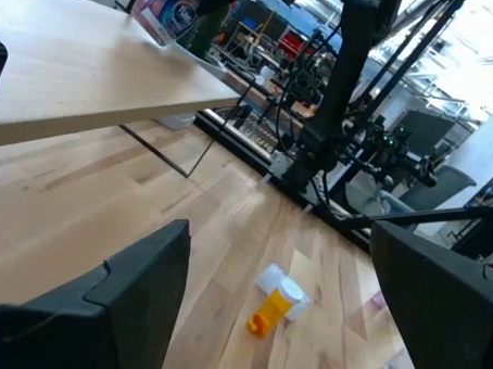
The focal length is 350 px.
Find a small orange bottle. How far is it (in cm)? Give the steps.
Position in the image: (287, 294)
Endpoints: (250, 331), (297, 284)
Apparent span = √((297 - 250)² + (331 - 284)²) = 66 px
Physical span ≈ 6.7 cm
Depth = focal length · physical span / apparent span = 350 · 6.7 / 66 = 35.5 cm
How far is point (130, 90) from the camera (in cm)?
24.0
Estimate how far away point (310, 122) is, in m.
0.71
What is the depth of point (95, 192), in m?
0.37
